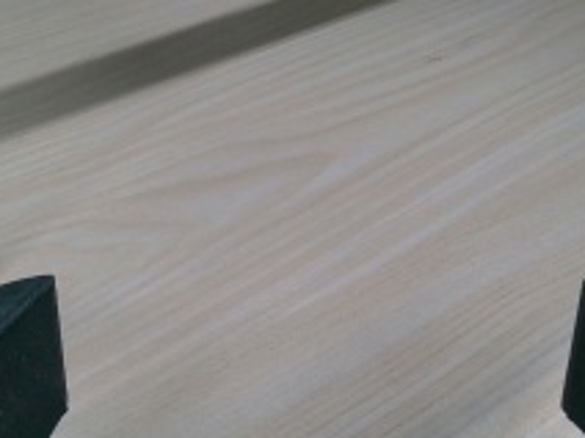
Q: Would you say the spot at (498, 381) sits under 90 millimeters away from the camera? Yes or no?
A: No.
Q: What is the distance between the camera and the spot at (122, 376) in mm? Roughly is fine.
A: Approximately 160 millimeters.
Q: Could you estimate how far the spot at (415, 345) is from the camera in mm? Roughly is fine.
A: About 169 millimeters.
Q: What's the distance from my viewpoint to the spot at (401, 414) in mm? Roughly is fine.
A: The depth is 153 millimeters.
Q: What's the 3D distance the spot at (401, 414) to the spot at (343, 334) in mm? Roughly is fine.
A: Looks like 29 millimeters.
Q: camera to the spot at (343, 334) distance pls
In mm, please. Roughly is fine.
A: Maybe 171 millimeters.
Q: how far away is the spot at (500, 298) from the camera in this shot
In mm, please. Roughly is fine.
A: Somewhere near 181 millimeters.
